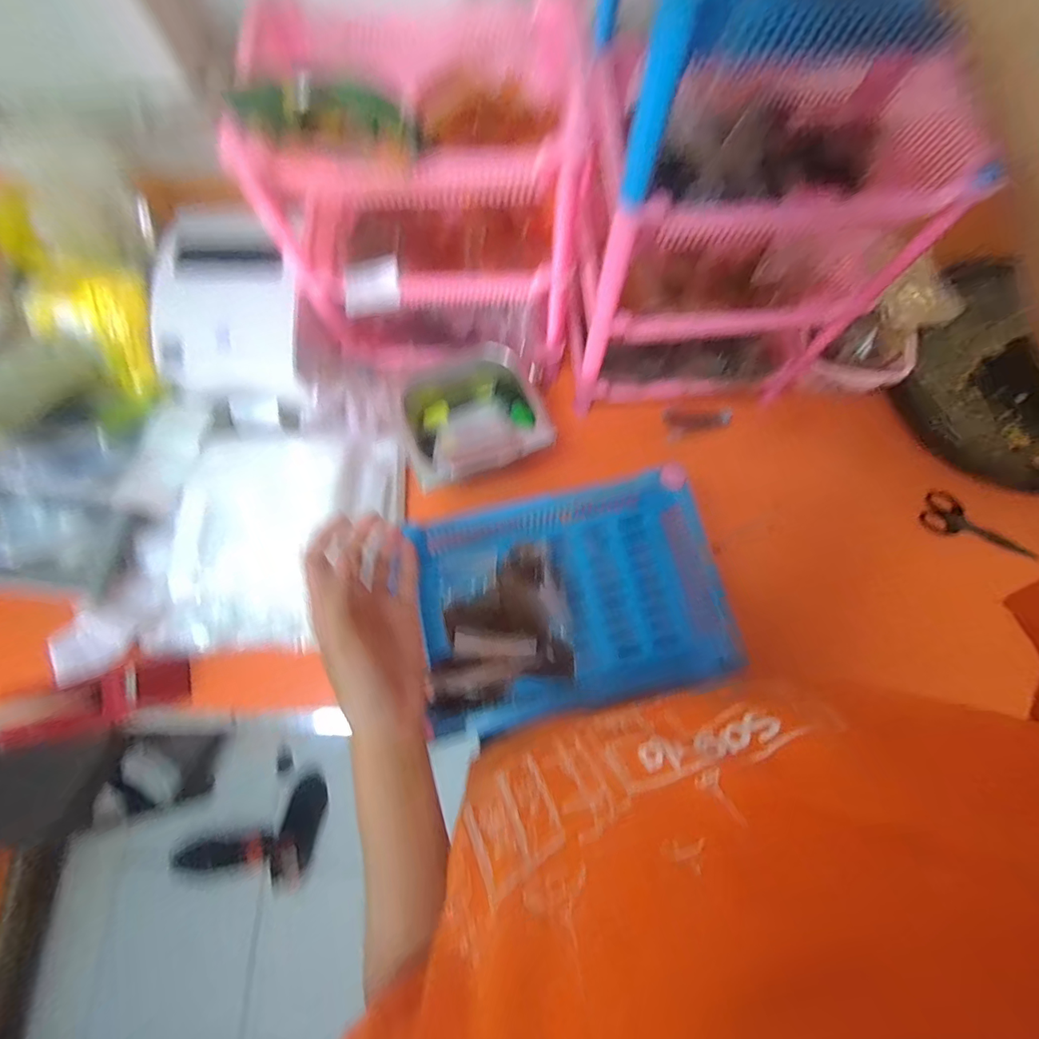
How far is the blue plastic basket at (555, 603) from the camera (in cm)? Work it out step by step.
Opposite edges: (423, 637), (717, 569)
Actual size ≈ 30.1 cm
Size in the image = √((717 - 423)² + (637 - 569)²) = 302 px
Focal length ≈ 470 px
Depth = focal length × actual size / size in the image = 470 × 30.1 / 302 = 46.8 cm
